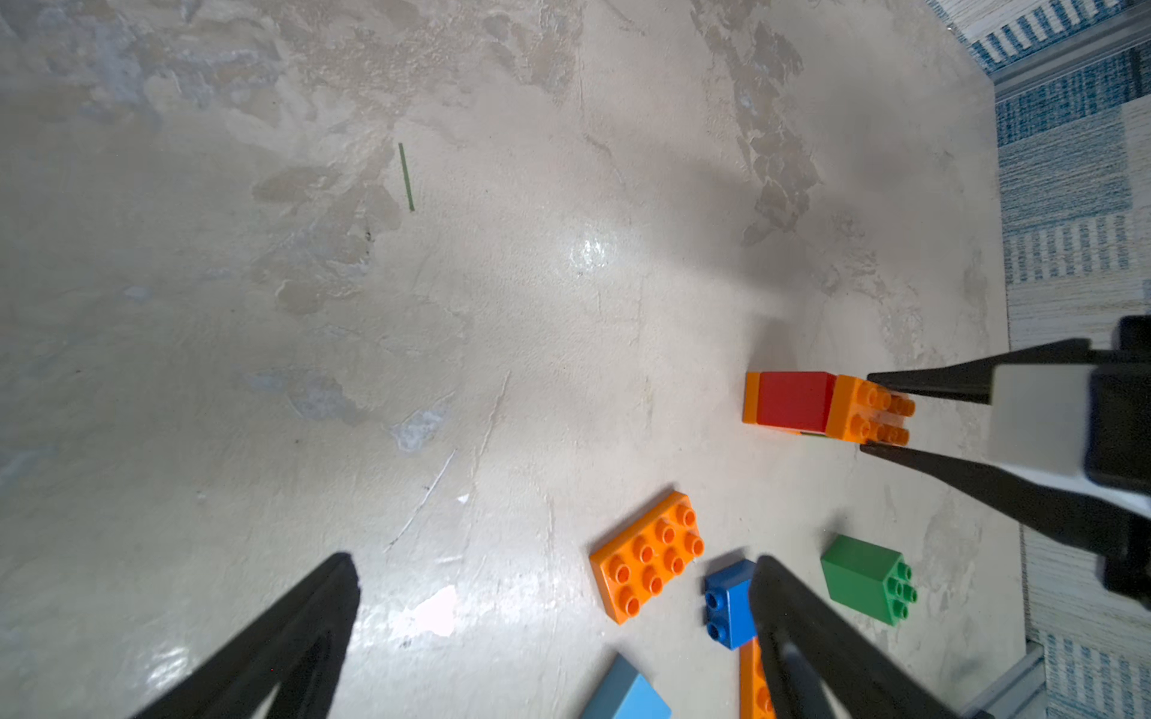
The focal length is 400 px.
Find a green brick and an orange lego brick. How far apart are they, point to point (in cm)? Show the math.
Green brick: pixel (865, 570), depth ≈ 26.7 cm
Orange lego brick: pixel (653, 550), depth ≈ 19.7 cm
Offset in the image plane ≈ 16.5 cm
Depth offset = 26.7 − 19.7 = 7.0 cm
Distance = √(offset in the image plane² + depth offset²) = √(16.5² + 7.0²) = 17.9 cm
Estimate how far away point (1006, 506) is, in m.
0.174
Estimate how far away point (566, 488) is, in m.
0.192
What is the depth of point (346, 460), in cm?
14.9
